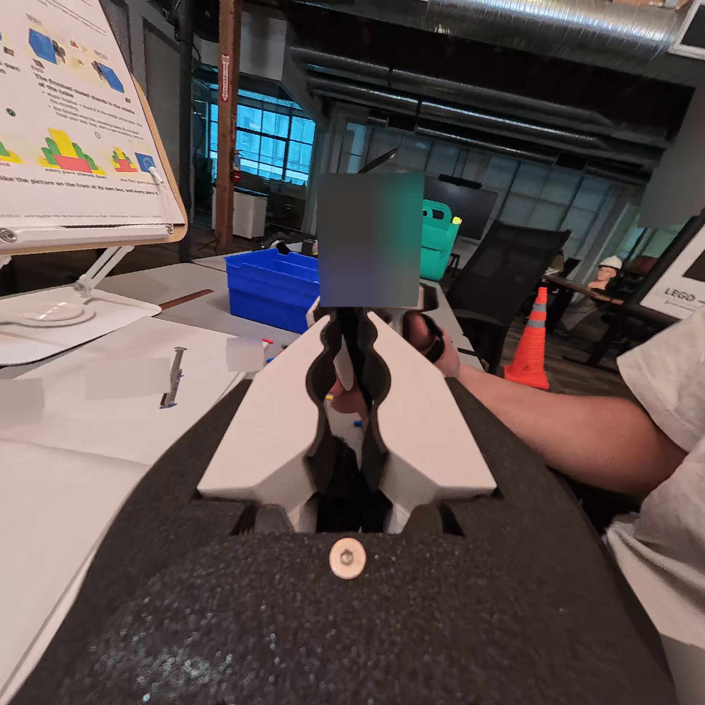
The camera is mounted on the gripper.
Where along the depth axis is point x=226, y=220, counting from the camera?
425 cm
What's the distance from my viewpoint to point x=512, y=496?
6 cm
Estimate how far point x=512, y=496 lies from point x=104, y=453 in the physical scene.
30 cm
What is the distance between the camera and point x=123, y=85?
40 cm
Measure how far point x=226, y=220 and point x=88, y=512 are from each other.
482 cm
what is distance of point x=517, y=268 to the camera
121 cm
